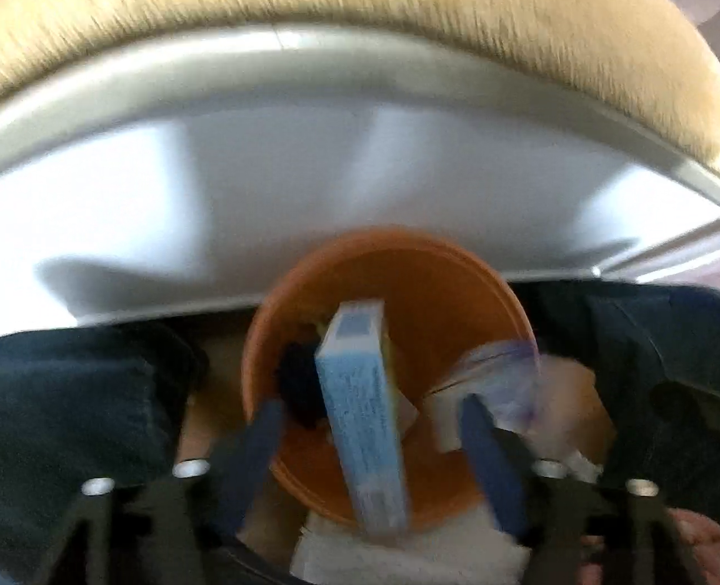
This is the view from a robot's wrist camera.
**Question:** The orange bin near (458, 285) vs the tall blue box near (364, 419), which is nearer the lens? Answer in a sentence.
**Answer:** Out of the orange bin near (458, 285) and the tall blue box near (364, 419), closest to the camera is the tall blue box.

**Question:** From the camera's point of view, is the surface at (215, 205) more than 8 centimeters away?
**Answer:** Yes.

